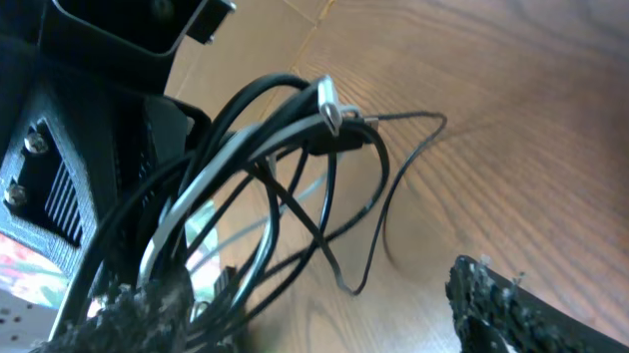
farther from camera (the surface at (x=454, y=140) vs the surface at (x=30, y=160))	the surface at (x=454, y=140)
far object the surface at (x=168, y=153) vs the surface at (x=525, y=253)	the surface at (x=525, y=253)
the surface at (x=246, y=67) z distance from camera	84 centimetres
distance between the surface at (x=168, y=153) and the surface at (x=370, y=91)	45 centimetres
